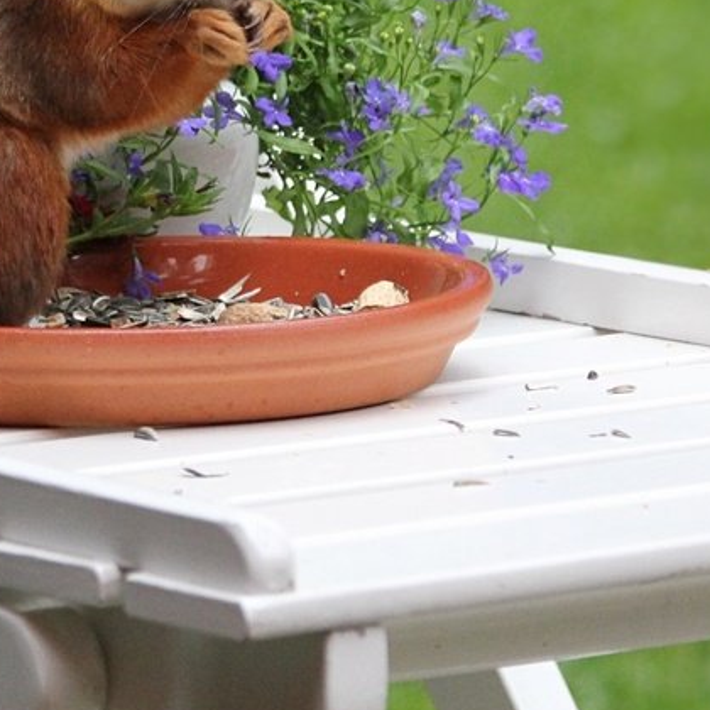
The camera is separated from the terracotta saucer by 4 feet.
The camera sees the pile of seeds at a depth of 5 feet.
